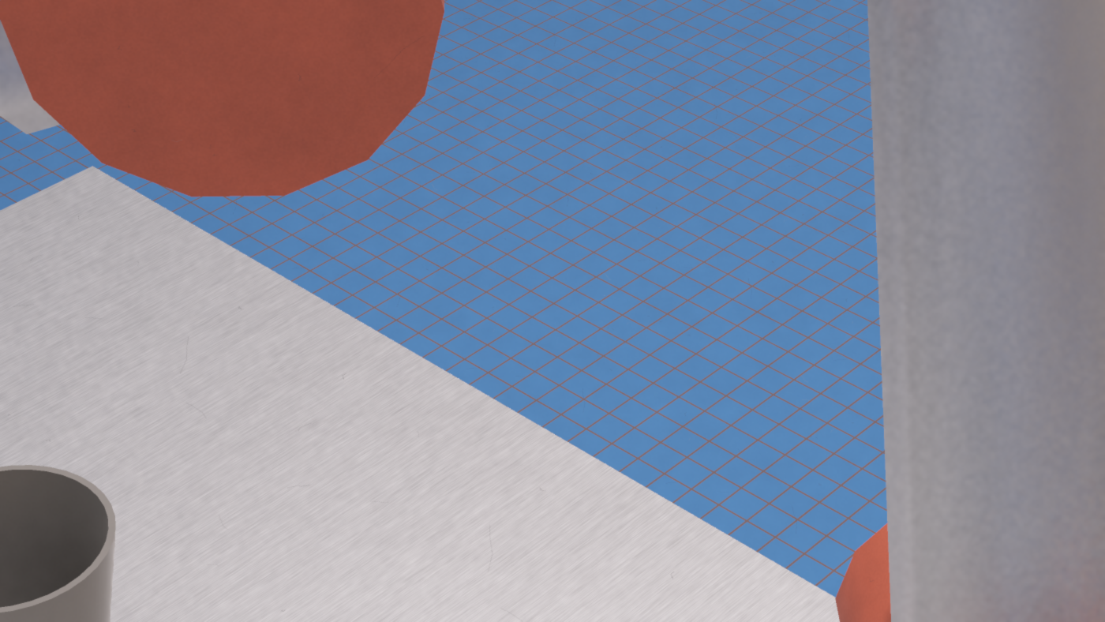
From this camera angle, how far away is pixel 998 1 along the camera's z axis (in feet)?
1.795

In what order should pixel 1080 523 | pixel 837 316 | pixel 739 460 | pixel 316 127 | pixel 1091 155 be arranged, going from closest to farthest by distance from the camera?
pixel 316 127, pixel 1091 155, pixel 1080 523, pixel 739 460, pixel 837 316

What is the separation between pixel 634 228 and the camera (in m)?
2.909

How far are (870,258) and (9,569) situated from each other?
2010mm

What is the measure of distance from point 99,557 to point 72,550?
2.44 inches

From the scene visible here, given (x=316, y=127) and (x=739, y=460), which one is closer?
(x=316, y=127)

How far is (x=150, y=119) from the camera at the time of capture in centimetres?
53.4

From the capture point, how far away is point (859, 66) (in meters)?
3.262

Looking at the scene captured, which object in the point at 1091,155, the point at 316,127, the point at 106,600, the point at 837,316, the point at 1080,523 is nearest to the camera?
the point at 316,127

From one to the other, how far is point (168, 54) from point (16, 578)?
49.0cm

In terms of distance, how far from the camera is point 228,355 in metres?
1.144

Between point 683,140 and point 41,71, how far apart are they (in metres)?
2.591

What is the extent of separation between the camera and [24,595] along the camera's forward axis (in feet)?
3.161

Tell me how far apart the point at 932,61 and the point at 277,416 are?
596 mm

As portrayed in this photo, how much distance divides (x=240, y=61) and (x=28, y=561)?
0.487 metres

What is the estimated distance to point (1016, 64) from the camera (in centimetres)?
55.6

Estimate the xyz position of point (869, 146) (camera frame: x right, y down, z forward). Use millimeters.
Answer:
(443, -230, 3078)

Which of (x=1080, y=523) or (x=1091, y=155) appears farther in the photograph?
(x=1080, y=523)

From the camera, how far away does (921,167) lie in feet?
1.934

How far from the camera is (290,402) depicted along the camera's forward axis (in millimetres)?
1111

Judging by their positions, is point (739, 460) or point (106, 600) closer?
point (106, 600)

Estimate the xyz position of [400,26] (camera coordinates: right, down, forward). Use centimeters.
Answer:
(-3.6, -6.7, 52.2)

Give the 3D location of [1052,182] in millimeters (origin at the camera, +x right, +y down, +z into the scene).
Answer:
(131, -34, 577)
